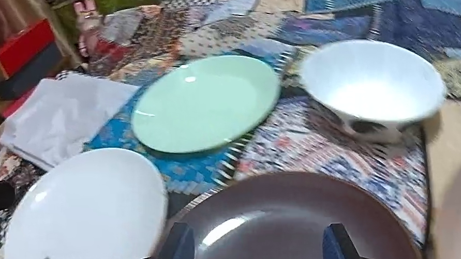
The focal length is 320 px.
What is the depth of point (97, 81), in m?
0.717
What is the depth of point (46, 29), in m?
0.912
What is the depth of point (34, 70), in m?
0.892
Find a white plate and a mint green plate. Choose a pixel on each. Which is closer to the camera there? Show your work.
White plate: at (93, 216), depth ≈ 28.2 cm
Mint green plate: at (208, 102), depth ≈ 38.7 cm
Compare the depths: 28.2 < 38.7
Closer: white plate
